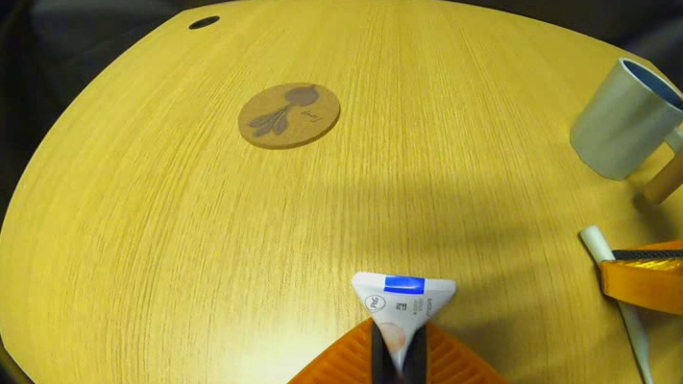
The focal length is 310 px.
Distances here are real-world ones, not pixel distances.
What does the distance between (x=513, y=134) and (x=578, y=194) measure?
7.4 cm

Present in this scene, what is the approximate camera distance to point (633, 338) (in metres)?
0.10

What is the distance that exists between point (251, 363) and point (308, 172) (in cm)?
13.1

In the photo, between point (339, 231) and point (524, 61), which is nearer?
point (339, 231)

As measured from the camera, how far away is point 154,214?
7.16 inches

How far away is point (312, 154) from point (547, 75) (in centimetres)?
28.4

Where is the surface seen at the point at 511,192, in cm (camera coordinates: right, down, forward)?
(11.0, 0.0, 17.8)

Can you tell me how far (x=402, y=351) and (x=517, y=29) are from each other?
0.49 meters

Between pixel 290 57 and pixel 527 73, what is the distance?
254 mm

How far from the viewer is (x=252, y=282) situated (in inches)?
6.07

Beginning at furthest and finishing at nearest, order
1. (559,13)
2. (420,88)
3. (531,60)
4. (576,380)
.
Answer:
(559,13) → (531,60) → (420,88) → (576,380)

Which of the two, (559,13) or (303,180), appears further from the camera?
(559,13)

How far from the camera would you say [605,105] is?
6.05 inches

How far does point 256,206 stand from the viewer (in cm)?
18.1

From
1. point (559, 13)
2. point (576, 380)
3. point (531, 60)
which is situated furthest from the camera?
point (559, 13)

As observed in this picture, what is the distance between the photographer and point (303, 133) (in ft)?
0.69

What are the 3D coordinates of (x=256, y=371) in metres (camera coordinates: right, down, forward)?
(-0.048, 0.100, 0.127)

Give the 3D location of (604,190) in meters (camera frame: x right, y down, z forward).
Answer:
(0.202, -0.004, 0.174)

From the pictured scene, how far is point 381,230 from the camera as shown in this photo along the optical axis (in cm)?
16.8

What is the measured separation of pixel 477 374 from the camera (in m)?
0.09

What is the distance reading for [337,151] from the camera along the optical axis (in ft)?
0.67

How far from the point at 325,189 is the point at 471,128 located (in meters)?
0.12

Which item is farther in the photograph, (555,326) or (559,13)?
(559,13)
